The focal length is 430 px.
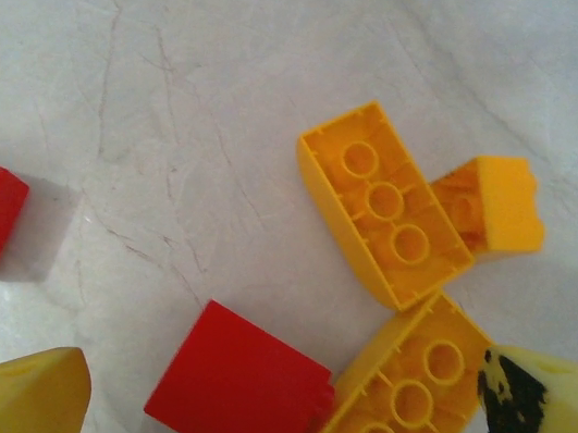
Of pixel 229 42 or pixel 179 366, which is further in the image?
pixel 229 42

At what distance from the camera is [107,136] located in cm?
14.8

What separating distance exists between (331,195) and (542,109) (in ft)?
0.386

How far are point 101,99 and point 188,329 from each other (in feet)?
0.285

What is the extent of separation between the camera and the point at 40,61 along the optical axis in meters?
0.149

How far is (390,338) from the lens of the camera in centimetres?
13.2

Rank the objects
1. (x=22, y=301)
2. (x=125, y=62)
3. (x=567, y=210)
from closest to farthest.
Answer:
(x=22, y=301)
(x=125, y=62)
(x=567, y=210)

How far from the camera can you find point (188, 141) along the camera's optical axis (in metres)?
0.153

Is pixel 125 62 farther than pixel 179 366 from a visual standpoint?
Yes

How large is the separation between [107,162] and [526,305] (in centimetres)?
16.3

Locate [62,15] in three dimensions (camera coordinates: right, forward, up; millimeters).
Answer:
(-85, 155, 75)

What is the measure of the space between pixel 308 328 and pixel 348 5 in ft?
0.438

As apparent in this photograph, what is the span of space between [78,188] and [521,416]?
0.452 feet

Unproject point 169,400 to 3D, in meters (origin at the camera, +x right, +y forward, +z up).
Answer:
(-0.029, 0.104, -0.045)

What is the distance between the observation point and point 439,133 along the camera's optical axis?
0.572 feet

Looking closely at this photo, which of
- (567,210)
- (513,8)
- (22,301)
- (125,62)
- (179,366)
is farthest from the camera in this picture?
(513,8)

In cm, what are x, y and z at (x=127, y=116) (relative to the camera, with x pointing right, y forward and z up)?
(-5.8, 15.1, 3.6)

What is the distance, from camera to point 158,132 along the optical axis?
0.497 ft

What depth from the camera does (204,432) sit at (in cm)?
10.3

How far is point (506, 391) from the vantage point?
3.35 inches

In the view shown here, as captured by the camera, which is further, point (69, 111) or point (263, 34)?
point (263, 34)

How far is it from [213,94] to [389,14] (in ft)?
0.282

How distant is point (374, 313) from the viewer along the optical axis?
0.152 m
